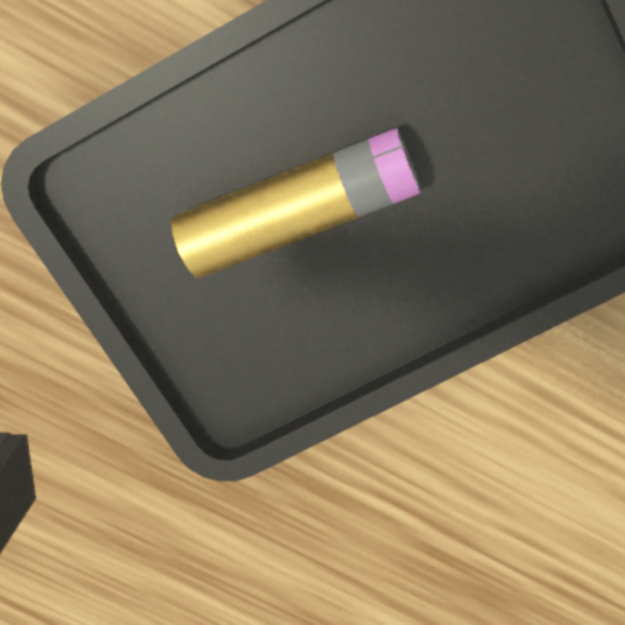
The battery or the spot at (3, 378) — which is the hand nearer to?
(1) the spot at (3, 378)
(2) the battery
(2) the battery
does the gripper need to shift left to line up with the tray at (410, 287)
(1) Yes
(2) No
(2) No
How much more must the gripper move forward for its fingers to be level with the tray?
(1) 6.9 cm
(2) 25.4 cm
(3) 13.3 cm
(3) 13.3 cm
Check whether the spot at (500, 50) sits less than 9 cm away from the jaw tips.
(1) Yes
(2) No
(2) No
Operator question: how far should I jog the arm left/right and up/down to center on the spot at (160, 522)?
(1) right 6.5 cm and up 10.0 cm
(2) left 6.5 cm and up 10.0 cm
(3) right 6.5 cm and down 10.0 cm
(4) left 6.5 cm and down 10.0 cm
(4) left 6.5 cm and down 10.0 cm
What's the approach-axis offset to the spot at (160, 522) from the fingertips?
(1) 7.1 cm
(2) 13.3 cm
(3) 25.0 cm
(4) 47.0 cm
(2) 13.3 cm
